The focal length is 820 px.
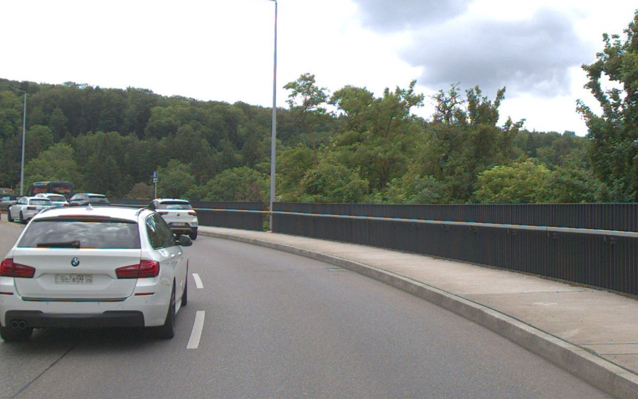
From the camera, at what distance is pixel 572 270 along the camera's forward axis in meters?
14.0

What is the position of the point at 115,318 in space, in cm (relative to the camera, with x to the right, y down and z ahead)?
(-192, 106, 779)

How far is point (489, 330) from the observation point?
32.2 ft

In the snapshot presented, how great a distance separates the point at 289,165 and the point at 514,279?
1306 inches

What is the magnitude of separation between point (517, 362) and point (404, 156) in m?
30.9

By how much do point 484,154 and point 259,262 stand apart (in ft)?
31.4

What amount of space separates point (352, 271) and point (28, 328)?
11.4 m

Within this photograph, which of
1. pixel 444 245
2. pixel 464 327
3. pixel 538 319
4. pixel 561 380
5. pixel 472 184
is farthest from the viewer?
pixel 472 184

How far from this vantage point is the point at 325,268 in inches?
761

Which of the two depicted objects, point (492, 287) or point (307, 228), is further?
point (307, 228)

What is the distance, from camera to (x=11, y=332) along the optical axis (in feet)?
25.1

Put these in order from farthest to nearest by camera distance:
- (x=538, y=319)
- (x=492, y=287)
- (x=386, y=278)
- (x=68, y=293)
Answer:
1. (x=386, y=278)
2. (x=492, y=287)
3. (x=538, y=319)
4. (x=68, y=293)

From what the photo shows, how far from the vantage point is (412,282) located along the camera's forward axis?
1414 centimetres

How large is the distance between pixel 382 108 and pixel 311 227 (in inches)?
352

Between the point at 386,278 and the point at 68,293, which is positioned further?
the point at 386,278

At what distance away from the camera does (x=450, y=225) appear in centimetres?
2028

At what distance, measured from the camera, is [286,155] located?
163 feet

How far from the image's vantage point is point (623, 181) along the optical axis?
16.9m

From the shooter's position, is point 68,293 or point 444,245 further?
point 444,245

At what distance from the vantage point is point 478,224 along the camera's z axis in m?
18.0

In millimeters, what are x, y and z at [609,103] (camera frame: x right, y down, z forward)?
(6613, -2091, 18384)

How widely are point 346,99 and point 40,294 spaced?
3388 centimetres

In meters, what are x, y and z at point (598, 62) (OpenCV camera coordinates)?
(6.34, -2.97, 18.34)
